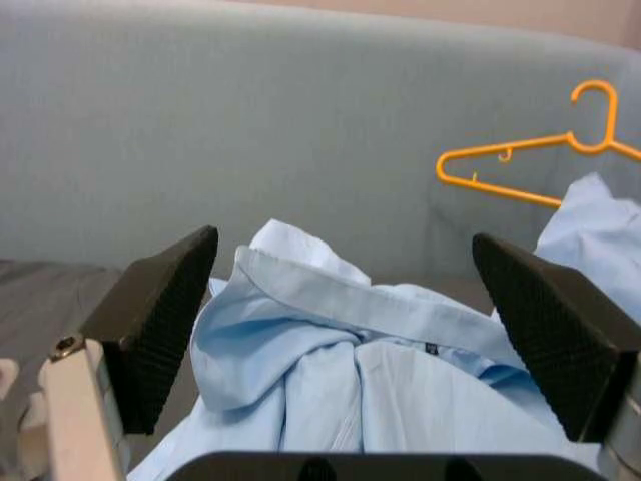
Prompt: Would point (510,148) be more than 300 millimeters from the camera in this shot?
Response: yes

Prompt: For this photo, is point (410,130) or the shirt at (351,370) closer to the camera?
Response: Of point (410,130) and the shirt at (351,370), the camera is closer to the shirt at (351,370).

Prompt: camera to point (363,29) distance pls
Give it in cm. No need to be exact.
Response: Point (363,29) lies at roughly 56 centimeters from the camera.

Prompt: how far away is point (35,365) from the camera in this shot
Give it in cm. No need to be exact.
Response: The depth of point (35,365) is 37 centimeters.

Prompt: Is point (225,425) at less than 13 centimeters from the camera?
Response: no

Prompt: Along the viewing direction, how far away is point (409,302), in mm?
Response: From where the picture was taken, point (409,302) is about 344 millimeters away.

